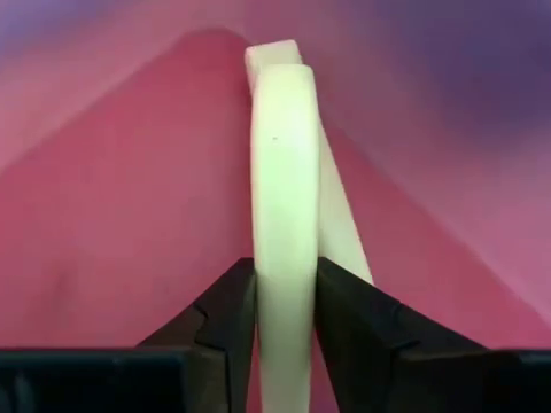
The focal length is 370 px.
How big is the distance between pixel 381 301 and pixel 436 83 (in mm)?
117

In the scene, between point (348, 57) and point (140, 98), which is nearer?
point (140, 98)

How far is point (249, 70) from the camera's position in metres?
0.139

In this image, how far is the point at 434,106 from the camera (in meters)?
0.156

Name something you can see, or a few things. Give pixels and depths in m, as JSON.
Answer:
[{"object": "pale cutlery handle", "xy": [286, 172], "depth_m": 0.094}]

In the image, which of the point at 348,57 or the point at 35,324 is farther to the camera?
the point at 348,57

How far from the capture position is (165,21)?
0.477 feet

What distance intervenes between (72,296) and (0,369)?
0.087 meters

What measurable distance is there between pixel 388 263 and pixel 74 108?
4.94 inches

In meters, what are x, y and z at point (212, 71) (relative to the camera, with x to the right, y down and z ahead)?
(-0.025, -0.052, 0.142)

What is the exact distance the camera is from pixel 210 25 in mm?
148

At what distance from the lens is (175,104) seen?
13.5 centimetres

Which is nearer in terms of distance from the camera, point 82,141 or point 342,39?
point 82,141

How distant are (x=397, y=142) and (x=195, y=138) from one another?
0.078m

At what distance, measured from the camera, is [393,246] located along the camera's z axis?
0.135 metres

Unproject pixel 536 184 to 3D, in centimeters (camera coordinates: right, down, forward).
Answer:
(10.3, -0.9, 15.5)

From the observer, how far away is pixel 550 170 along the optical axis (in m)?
0.158

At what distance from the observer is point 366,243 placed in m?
0.133
